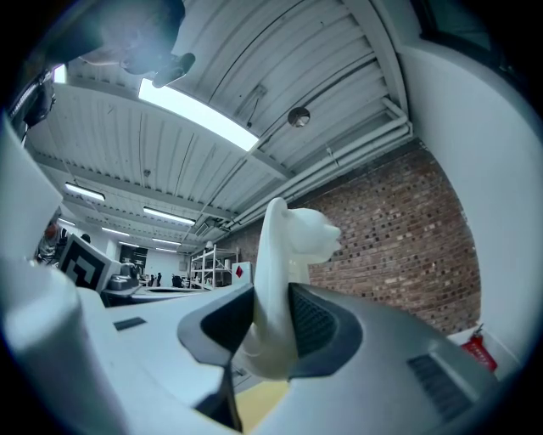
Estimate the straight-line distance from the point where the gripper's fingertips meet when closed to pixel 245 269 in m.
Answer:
1.748

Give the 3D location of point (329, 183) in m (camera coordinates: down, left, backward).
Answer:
(-0.526, -0.810, -1.719)

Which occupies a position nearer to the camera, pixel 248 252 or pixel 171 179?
pixel 171 179

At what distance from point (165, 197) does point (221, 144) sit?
5.814 feet

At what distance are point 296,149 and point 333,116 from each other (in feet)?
2.008

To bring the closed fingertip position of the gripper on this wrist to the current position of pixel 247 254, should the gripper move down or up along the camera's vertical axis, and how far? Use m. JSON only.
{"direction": "down", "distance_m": 0.709}

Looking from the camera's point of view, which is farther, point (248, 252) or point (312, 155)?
point (248, 252)

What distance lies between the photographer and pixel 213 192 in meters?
2.285

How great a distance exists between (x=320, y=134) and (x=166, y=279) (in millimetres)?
6143

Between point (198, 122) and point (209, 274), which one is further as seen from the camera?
point (209, 274)

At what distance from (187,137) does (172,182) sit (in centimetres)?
104.2

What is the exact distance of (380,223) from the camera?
3.751 ft

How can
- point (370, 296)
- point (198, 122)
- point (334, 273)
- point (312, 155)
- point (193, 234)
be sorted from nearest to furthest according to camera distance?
1. point (198, 122)
2. point (370, 296)
3. point (334, 273)
4. point (312, 155)
5. point (193, 234)

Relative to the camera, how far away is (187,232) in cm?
343.1

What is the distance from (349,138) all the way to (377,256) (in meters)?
1.498

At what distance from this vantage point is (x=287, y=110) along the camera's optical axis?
1102mm

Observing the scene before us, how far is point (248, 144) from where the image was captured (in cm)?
110.9

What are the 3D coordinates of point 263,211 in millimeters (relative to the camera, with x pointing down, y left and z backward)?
(-138, 188, -2349)

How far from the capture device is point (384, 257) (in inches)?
40.80

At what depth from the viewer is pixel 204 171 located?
5.810 feet

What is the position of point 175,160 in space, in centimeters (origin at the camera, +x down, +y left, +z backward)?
(-85.4, 141.6, -147.2)

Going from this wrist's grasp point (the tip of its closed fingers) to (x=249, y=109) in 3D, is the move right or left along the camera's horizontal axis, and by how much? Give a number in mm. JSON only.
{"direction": "left", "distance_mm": 244}

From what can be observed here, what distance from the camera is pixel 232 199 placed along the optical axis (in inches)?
102.04

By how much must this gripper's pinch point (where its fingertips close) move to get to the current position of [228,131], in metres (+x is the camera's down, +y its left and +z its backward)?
(-0.831, 0.389, -0.854)

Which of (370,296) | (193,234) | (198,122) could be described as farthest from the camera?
(193,234)

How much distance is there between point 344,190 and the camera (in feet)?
5.033

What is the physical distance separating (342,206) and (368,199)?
0.336 meters
